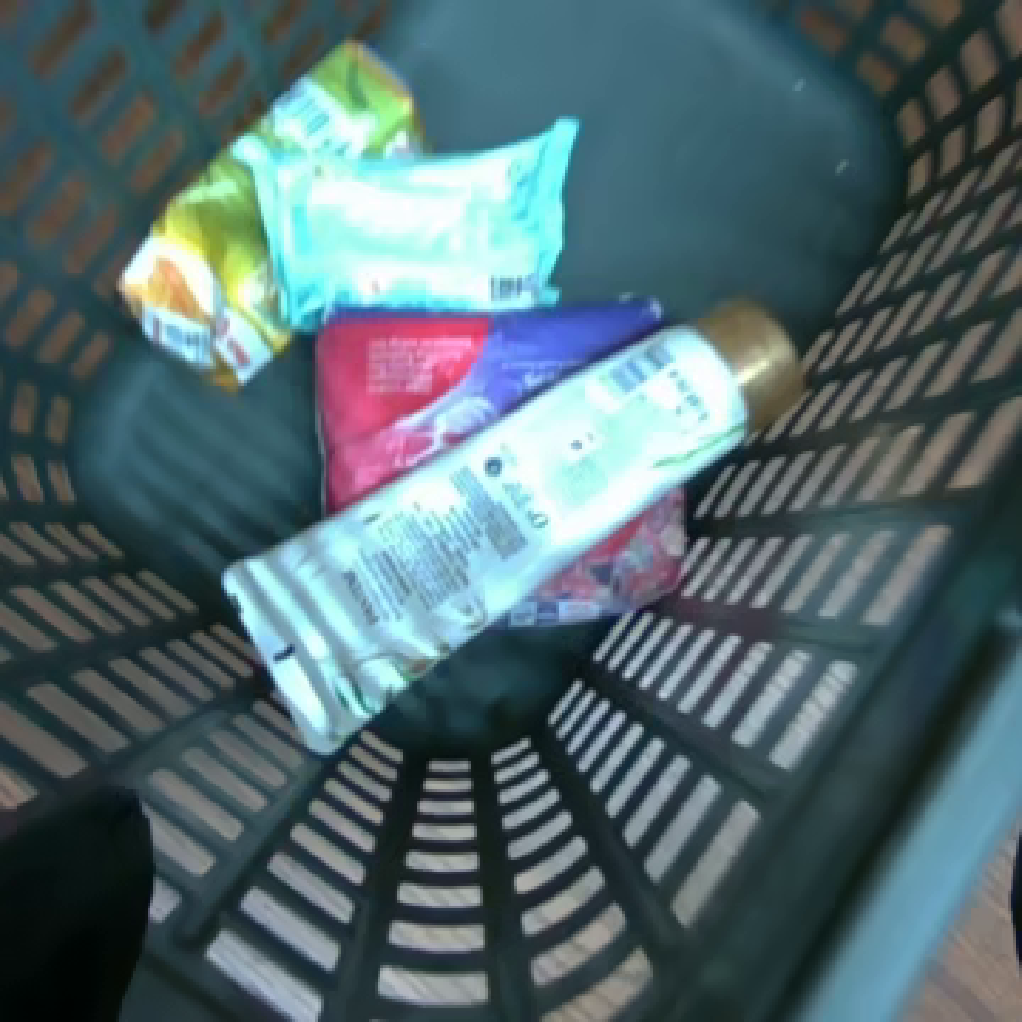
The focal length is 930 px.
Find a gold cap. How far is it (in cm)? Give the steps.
Pixel: (742, 327)
Edges: (725, 302), (785, 411)
Size in the image = √((785 − 725)² + (411 − 302)²) = 124 px
True size ≈ 4.4 cm
Distance from the camera = focal length × true size / size in the image = 930 × 4.4 / 124 = 33.0 cm
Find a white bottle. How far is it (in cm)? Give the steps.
Pixel: (381, 586)
Edges: (267, 667), (799, 368)
Size in the image = √((799 − 267)² + (667 − 368)²) = 610 px
True size ≈ 21.1 cm
Distance from the camera = focal length × true size / size in the image = 930 × 21.1 / 610 = 32.2 cm
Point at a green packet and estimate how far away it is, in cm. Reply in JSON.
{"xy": [200, 288], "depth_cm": 33.5}
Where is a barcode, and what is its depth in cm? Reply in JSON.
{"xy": [648, 364], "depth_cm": 31.8}
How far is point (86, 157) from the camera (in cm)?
28.8
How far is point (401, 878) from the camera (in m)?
0.26
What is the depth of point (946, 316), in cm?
28.2
